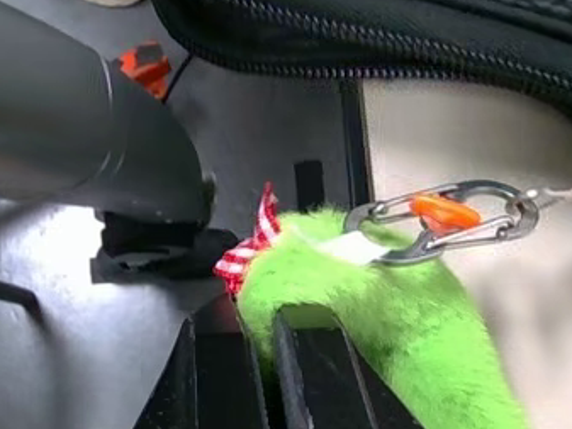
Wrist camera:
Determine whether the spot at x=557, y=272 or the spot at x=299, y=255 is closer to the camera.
The spot at x=299, y=255

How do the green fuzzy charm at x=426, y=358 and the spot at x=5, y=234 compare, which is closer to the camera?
The green fuzzy charm at x=426, y=358

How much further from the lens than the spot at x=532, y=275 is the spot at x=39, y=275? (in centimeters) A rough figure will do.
73 cm

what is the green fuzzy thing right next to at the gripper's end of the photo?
the dark gripper fingers

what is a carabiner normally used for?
it's used to clip things together or hang them so they can be quickly attached and removed.

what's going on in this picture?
a dark gripper is at a bright green fuzzy item with a red and white checkered bit of fabric and a metal clip attached, with a black zippered item nearby.

